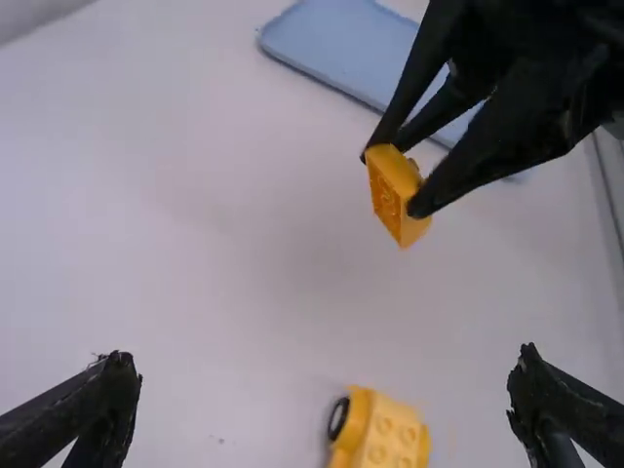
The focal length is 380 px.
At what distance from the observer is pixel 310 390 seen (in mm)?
261

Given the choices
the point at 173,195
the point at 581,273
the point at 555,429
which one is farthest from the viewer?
the point at 581,273

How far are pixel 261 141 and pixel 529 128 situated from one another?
284mm

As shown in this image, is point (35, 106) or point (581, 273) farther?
point (581, 273)

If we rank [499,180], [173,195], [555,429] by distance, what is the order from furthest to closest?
1. [499,180]
2. [173,195]
3. [555,429]

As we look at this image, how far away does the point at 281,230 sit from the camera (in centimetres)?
32.8

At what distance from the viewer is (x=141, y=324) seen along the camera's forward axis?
0.828 ft

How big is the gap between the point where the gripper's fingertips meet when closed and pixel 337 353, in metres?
0.193

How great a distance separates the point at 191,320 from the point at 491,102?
224mm

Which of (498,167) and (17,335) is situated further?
(17,335)

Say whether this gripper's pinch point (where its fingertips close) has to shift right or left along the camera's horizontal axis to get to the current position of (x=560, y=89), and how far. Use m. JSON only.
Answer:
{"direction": "right", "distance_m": 0.080}

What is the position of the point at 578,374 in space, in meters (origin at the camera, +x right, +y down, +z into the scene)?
(0.228, 0.121, 0.333)

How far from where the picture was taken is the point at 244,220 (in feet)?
1.057

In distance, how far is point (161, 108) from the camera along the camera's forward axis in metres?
0.367

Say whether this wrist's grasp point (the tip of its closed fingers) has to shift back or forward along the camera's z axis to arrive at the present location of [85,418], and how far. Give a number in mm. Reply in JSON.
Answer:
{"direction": "back", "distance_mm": 20}

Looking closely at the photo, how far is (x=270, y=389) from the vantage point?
0.831ft

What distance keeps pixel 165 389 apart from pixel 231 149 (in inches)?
8.65

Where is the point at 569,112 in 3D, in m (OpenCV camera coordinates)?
(0.087, -0.044, 0.132)

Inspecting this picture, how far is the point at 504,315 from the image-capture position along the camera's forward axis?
34.7 centimetres

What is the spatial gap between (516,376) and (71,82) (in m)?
0.424

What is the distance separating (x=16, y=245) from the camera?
0.844ft

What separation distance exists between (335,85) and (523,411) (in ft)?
1.446

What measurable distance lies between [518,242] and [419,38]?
31.5 centimetres

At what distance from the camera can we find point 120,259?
27.2cm

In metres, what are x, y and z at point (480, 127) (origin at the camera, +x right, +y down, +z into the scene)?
(0.062, -0.043, 0.147)

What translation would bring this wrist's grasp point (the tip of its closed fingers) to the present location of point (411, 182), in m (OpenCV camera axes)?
(0.041, -0.060, 0.079)
